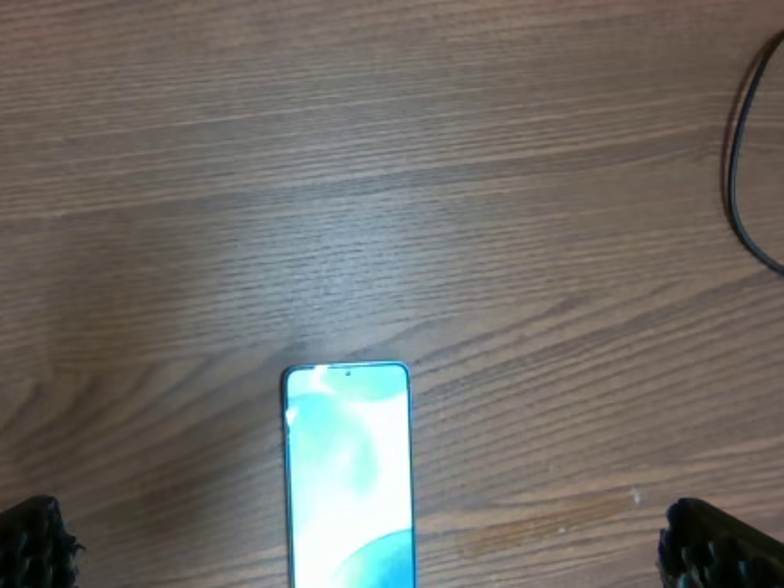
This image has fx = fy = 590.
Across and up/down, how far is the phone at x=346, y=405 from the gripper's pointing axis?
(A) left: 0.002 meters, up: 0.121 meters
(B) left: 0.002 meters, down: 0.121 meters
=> B
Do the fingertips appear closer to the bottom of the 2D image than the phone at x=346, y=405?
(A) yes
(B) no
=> A
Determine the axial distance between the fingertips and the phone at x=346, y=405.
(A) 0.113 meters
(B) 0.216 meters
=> B
